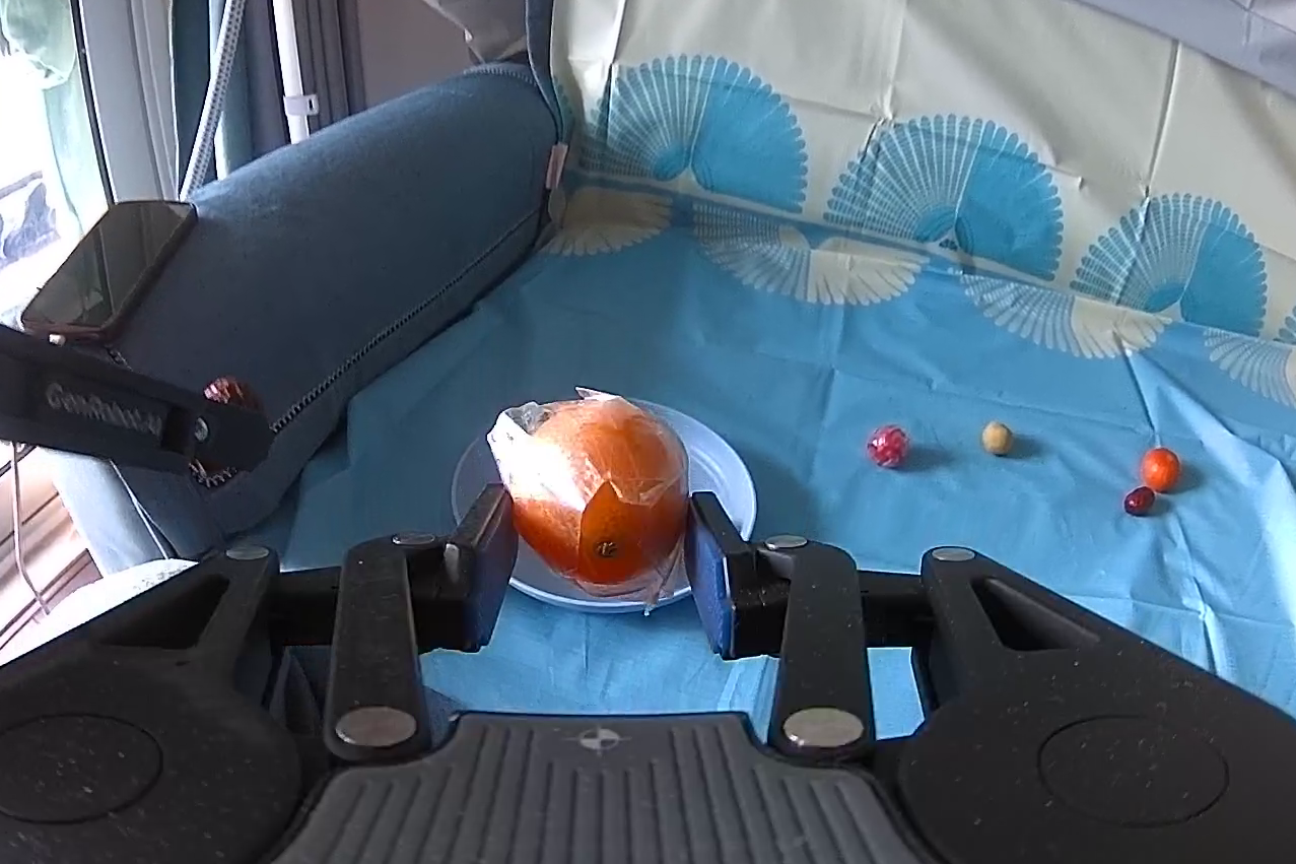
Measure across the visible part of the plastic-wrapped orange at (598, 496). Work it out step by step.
Physical size ≈ 3.5 cm
Opposite edges: (578, 401), (618, 592)
Apparent size = √((618 - 578)² + (592 - 401)²) = 195 px
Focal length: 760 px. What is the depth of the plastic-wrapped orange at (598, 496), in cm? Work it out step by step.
Depth = focal length · physical size / apparent size = 760 · 3.5 / 195 = 13.6 cm
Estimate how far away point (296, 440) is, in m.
0.508
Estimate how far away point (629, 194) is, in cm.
88.7
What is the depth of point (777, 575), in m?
0.097
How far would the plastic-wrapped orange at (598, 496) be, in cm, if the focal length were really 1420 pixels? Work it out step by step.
Depth = focal length · physical size / apparent size = 1420 · 3.5 / 195 = 25.5 cm
